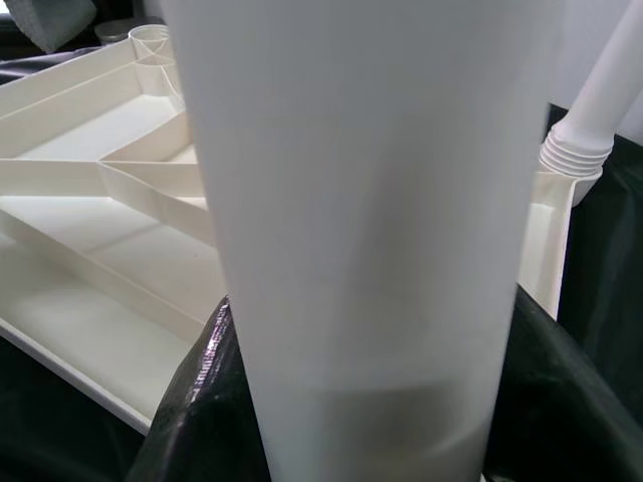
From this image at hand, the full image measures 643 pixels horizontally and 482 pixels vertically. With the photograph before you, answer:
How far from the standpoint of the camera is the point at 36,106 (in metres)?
0.33

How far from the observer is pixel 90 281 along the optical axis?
233 millimetres

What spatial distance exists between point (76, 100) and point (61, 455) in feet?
0.99

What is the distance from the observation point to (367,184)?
0.05 metres

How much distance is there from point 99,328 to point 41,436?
0.05 metres

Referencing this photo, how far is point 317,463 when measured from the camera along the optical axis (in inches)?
2.25

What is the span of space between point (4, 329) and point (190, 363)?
176 millimetres

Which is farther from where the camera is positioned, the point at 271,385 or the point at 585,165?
the point at 585,165

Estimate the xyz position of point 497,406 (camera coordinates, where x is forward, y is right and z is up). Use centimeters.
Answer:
(5.9, 2.6, -2.5)

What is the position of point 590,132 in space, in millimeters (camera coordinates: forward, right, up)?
(280, 185, 72)

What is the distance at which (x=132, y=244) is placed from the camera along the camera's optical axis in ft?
0.84

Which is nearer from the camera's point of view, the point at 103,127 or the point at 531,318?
the point at 531,318

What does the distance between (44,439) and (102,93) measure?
31.1 cm

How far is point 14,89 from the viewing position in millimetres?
318

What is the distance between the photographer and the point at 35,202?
10.93 inches

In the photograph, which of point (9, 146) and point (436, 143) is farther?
point (9, 146)

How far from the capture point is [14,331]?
0.18m
